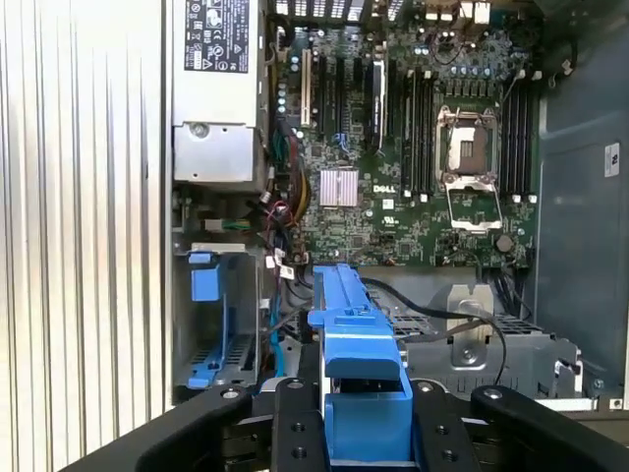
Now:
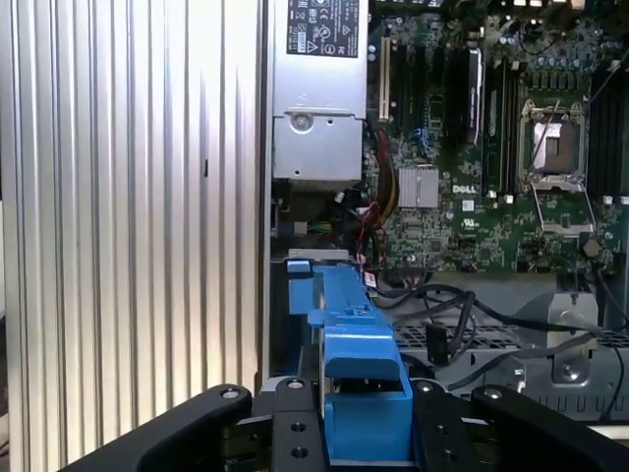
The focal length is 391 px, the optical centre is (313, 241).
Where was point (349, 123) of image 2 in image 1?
[241, 131]
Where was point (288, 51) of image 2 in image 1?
[185, 68]
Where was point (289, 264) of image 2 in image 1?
[192, 256]
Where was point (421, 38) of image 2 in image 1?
[342, 50]
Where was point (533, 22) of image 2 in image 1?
[445, 34]
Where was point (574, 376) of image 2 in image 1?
[472, 360]
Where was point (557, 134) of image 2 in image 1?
[471, 137]
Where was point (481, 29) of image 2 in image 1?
[383, 42]
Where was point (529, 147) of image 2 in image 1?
[445, 149]
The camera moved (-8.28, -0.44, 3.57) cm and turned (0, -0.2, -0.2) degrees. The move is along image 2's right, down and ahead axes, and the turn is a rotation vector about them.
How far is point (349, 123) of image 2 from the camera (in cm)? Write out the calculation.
Same point in image 1: (241, 131)
Lens distortion: small
Without the rotation = (241, 131) rotated by (0, 0.2, 0.2) degrees = (243, 131)
Shift in x = 243 - 349 = -106 px
Pixels from centre = 243 - 313 = -70 px
Depth = (focal length * move right - pixels from centre * move ahead) / shift = (391 * (-8.28) - (-70) * 3.57) / (-106) = (-3237.48 - (-249.9)) / (-106) = -2987.58 / (-106) = 28.2 cm
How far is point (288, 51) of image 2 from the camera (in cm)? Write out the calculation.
Same point in image 1: (185, 68)
Lens distortion: small
Without the rotation = (185, 68) rotated by (0, 0.2, 0.2) degrees = (187, 68)
Shift in x = 187 - 288 = -101 px
Pixels from centre = 187 - 313 = -126 px
Depth = (focal length * move right - pixels from centre * move ahead) / shift = (391 * (-8.28) - (-126) * 3.57) / (-101) = (-3237.48 - (-449.82)) / (-101) = -2787.66 / (-101) = 27.6 cm
